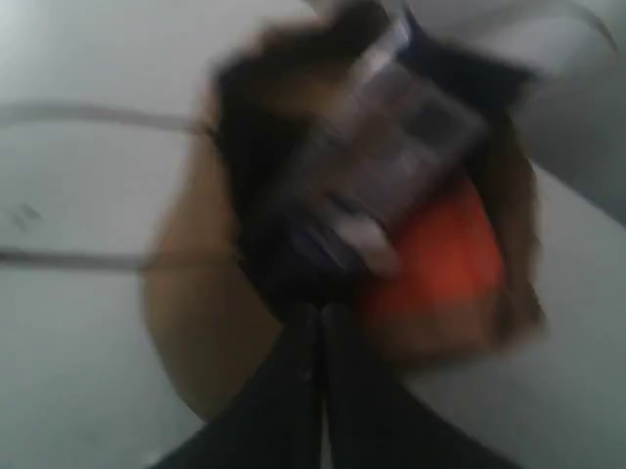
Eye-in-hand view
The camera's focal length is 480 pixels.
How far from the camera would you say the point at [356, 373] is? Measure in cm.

8 centimetres

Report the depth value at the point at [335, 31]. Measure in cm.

30 centimetres

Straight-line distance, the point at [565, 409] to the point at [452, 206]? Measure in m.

0.28 metres

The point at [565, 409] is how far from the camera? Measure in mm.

424 millimetres

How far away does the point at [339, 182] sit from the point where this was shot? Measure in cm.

26 centimetres

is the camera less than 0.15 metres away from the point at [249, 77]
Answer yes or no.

no

